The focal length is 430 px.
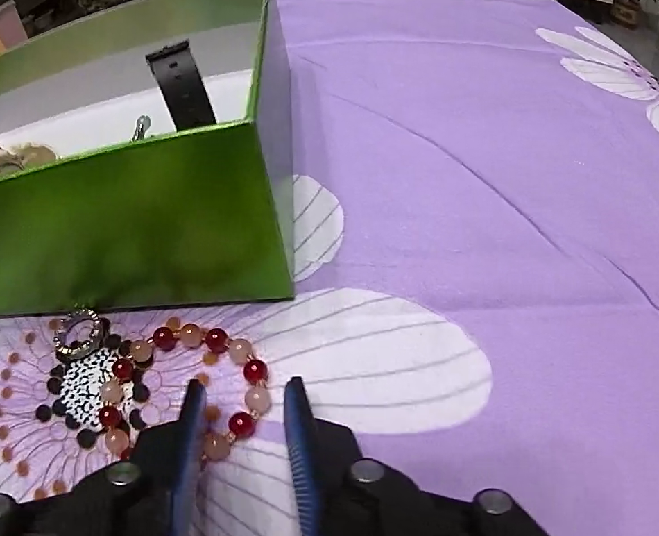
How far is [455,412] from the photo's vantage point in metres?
0.125

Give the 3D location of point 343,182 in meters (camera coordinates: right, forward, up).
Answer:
(0.007, 0.195, 0.039)

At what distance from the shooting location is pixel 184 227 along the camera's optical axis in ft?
0.400

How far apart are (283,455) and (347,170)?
0.133 metres

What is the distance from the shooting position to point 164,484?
0.072 meters

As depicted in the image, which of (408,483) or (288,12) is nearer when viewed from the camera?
(408,483)

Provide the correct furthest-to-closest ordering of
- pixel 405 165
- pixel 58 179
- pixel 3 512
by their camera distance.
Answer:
pixel 405 165
pixel 58 179
pixel 3 512

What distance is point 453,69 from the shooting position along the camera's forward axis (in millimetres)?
269

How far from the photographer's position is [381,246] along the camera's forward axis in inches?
6.67

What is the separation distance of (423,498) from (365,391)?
61 mm

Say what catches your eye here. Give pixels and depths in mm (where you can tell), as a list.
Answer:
- green box [84, 241]: 122 mm
- small sparkly ring [81, 333]

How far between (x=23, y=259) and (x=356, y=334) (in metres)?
0.123

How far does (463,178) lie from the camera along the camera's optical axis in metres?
0.193

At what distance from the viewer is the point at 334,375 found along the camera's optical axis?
13.6cm

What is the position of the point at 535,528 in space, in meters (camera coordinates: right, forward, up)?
(0.041, 0.062, -0.047)

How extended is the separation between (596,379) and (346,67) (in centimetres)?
24.5

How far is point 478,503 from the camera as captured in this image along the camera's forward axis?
2.79 inches

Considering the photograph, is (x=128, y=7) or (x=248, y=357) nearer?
(x=248, y=357)
